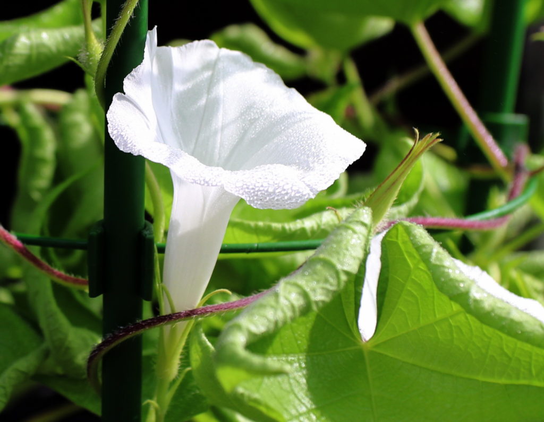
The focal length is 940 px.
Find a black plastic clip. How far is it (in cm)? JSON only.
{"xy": [100, 261], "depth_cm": 26.4}
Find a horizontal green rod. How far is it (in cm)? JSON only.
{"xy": [281, 245], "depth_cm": 28.0}
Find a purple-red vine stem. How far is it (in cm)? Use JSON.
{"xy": [157, 323], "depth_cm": 25.4}
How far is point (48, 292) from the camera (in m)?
0.318
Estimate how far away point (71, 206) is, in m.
0.392
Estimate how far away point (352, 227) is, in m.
0.235
